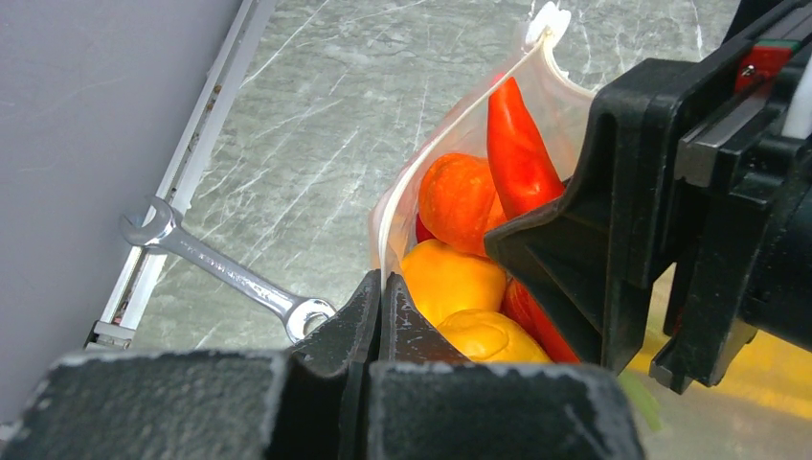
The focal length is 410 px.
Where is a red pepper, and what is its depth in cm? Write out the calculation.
Pixel: (529, 184)
Endpoints: (488, 159), (540, 135)
Size in pixels = sqrt((540 - 488)^2 + (159 - 135)^2) = 57 px
Actual size ≈ 2.2 cm
Depth = focal length * actual size / size in pixels = 410 * 2.2 / 57 = 15.8 cm
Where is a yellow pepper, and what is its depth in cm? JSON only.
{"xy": [455, 280], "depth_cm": 22.0}
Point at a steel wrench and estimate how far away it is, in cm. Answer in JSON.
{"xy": [162, 235], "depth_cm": 36.7}
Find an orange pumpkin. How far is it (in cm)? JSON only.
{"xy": [458, 201], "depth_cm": 20.3}
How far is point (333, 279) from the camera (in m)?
0.362
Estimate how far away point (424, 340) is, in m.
0.085
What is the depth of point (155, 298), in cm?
35.5
